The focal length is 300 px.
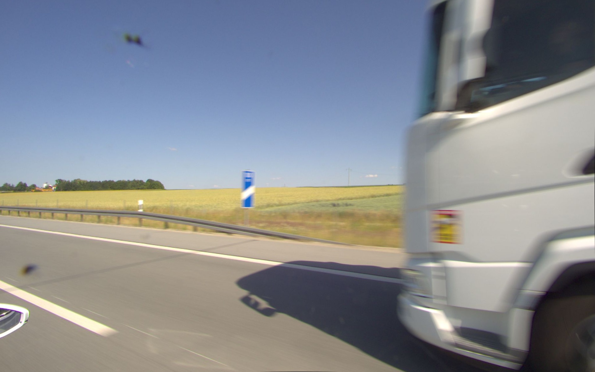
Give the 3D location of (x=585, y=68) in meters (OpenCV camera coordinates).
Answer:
(1.65, -0.68, 1.74)

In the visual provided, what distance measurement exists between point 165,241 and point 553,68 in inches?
401

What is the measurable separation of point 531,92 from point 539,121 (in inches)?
8.0

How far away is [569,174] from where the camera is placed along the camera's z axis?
1.94 metres

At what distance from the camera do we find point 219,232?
13.4 meters

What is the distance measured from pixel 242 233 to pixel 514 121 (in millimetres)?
10069

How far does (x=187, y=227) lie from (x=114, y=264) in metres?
8.80

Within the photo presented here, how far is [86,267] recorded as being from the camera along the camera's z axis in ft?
21.0

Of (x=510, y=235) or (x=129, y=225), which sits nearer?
(x=510, y=235)

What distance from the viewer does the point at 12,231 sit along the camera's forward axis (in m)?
12.8

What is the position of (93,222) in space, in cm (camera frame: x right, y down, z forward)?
(-1200, 171, 1782)

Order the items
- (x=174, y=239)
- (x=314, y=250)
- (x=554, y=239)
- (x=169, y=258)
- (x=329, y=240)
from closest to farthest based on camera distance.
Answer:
1. (x=554, y=239)
2. (x=169, y=258)
3. (x=314, y=250)
4. (x=174, y=239)
5. (x=329, y=240)

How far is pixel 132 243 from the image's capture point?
961cm

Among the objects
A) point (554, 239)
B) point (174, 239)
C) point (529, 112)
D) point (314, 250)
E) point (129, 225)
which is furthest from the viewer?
point (129, 225)

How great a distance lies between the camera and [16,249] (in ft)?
27.8

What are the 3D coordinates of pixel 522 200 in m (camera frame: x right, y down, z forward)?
(1.58, 0.06, 2.14)

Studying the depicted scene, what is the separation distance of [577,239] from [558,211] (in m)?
0.19

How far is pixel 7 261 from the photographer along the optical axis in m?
7.05

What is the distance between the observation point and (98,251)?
8.20 m

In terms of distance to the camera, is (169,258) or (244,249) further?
(244,249)

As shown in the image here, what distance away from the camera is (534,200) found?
2.09 meters

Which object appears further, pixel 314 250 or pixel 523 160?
pixel 314 250

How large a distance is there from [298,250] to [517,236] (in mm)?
6474
